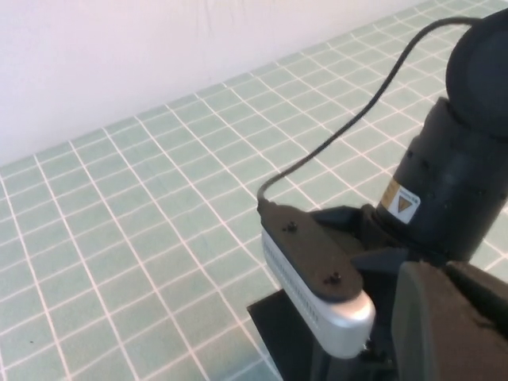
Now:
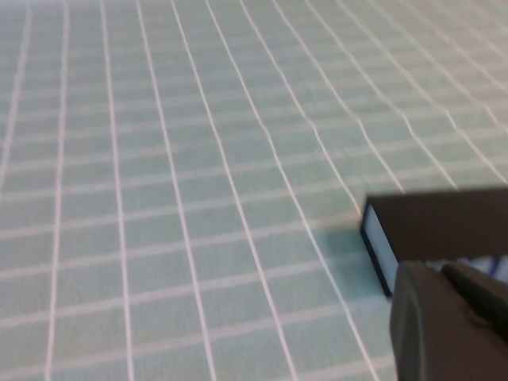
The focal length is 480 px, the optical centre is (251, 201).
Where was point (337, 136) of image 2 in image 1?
[245, 292]
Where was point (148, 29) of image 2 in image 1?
[14, 204]
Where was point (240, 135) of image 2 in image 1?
[144, 326]
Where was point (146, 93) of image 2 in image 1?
[29, 300]
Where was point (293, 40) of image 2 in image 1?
[172, 170]
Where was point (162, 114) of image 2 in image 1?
[52, 326]
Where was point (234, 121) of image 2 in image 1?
[134, 308]
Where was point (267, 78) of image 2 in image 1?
[156, 233]
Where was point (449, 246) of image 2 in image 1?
out of view
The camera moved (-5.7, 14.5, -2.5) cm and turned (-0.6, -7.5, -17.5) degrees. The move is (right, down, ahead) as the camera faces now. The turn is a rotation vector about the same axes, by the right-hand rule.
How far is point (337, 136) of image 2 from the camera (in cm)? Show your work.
Match in image 1: (245, 292)
Lens distortion: small
With the camera's turn undone = (245, 292) rotated by (0.6, 7.5, 17.5) degrees = (281, 291)
Shift in y = 291 - 136 = 155 px
Pixels from centre = 291 - 201 = 90 px
Depth = (focal length * move down - pixels from centre * move ahead) / shift = (480 * 14.5 - 90 * (-2.5)) / 155 = (6960 - (-225)) / 155 = 7185 / 155 = 46.4 cm
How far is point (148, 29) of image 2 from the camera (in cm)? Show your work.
Match in image 1: (14, 204)
Lens distortion: small
With the camera's turn undone = (14, 204) rotated by (0.6, 7.5, 17.5) degrees = (97, 140)
Shift in y = 140 - 29 = 111 px
Pixels from centre = 140 - 201 = -61 px
Depth = (focal length * move down - pixels from centre * move ahead) / shift = (480 * 14.5 - (-61) * (-2.5)) / 111 = (6960 - 152.5) / 111 = 6807.5 / 111 = 61.3 cm
